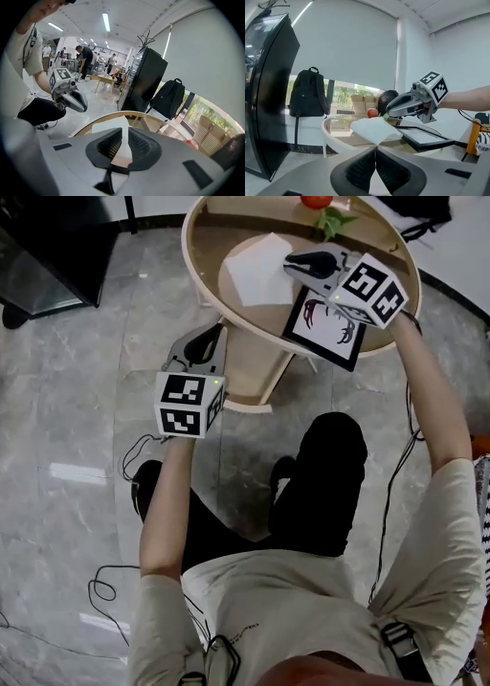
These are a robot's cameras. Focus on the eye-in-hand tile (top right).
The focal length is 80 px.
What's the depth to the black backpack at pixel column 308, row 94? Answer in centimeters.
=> It's roughly 65.4 centimeters from the lens.
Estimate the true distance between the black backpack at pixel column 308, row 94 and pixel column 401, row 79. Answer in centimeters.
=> About 121.8 centimeters apart.
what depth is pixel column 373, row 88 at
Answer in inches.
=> The camera is 45.6 inches from pixel column 373, row 88.
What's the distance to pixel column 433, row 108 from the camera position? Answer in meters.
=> Close to 0.184 meters.
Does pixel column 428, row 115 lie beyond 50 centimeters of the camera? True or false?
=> False.
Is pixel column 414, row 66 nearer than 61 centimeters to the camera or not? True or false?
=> False.
